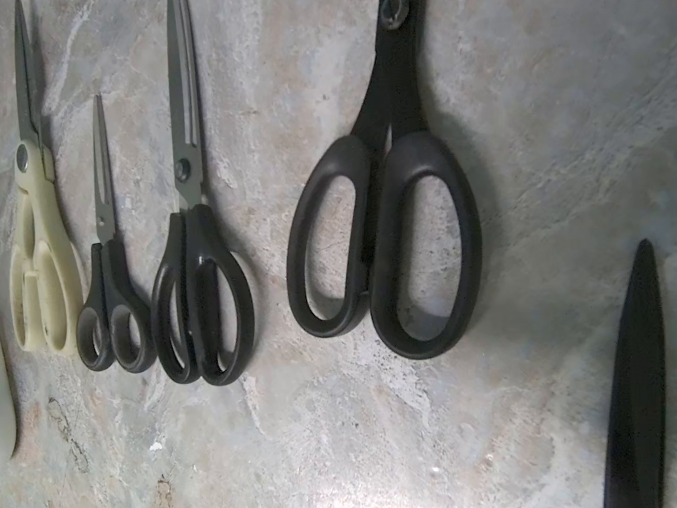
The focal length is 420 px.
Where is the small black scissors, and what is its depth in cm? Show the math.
Location: (113, 309)
Opposite edges: (102, 111), (116, 360)
Size in pixels = sqrt((116 - 102)**2 + (360 - 111)**2) = 249 px
Real size ~ 12.4 cm
Depth = focal length * real size / size in pixels = 420 * 12.4 / 249 = 20.9 cm
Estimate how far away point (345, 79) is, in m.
0.148
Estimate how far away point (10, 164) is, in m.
0.286
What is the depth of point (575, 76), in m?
0.113
